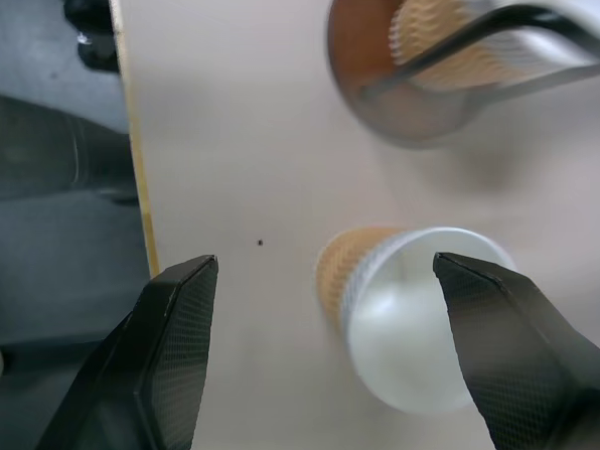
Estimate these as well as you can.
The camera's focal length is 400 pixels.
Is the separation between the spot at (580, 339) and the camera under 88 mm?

Yes.

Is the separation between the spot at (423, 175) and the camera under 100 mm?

No.

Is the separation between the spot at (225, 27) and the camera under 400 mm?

Yes.

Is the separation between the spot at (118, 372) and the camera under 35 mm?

No.

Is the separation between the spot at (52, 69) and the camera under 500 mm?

No.

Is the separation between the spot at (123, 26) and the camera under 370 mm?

Yes.

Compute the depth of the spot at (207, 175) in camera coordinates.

Its depth is about 215 mm.

